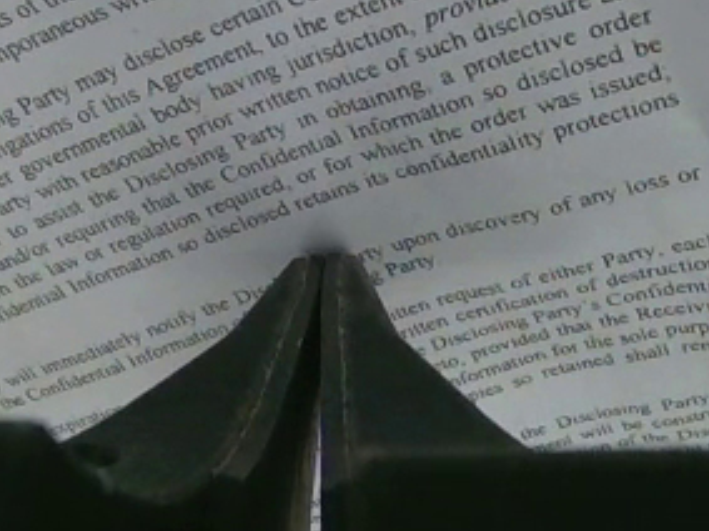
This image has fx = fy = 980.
The range from the camera to point (206, 256) is 15.3cm.
The range from the camera to point (116, 374) is 16.9cm.
The range from the camera to point (1, 341) is 16.6cm.
The range from the camera to point (702, 56) is 13.0cm.
